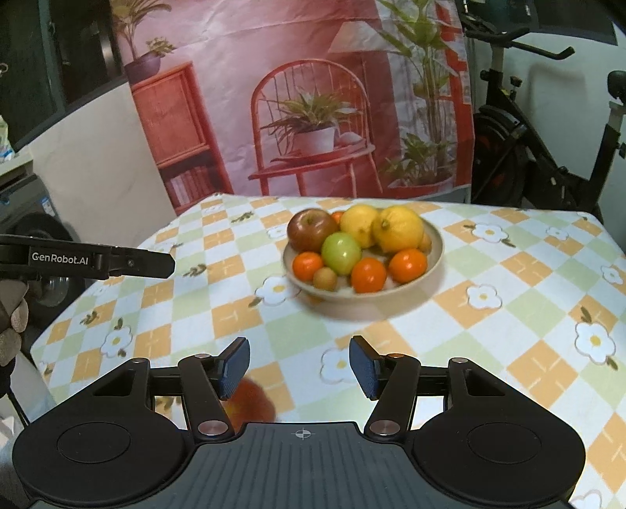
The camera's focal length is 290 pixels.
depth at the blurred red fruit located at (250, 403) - 0.230 m
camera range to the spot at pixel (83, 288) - 1.067 m
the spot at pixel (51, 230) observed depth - 0.915 m
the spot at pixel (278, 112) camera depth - 0.836 m
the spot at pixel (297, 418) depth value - 0.210 m
